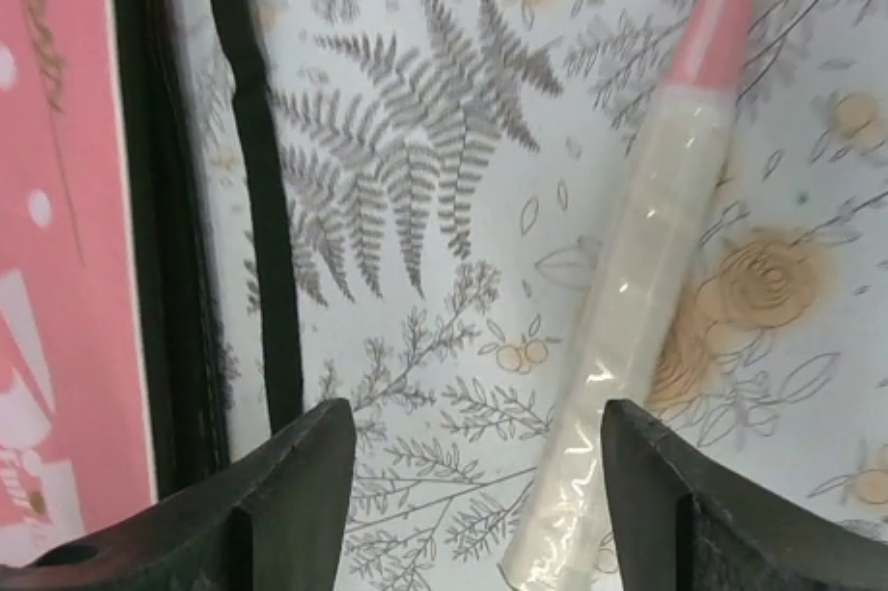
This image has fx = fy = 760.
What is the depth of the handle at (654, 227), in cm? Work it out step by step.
Real size: about 2.5 cm
Edges: (614, 214), (698, 241)
Size in pixels = sqrt((698 - 614)^2 + (241 - 214)^2) = 88 px
Depth = focal length * real size / size in pixels = 760 * 2.5 / 88 = 21.6 cm
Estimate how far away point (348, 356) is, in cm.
29.3
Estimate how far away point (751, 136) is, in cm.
21.9
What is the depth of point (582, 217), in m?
0.245
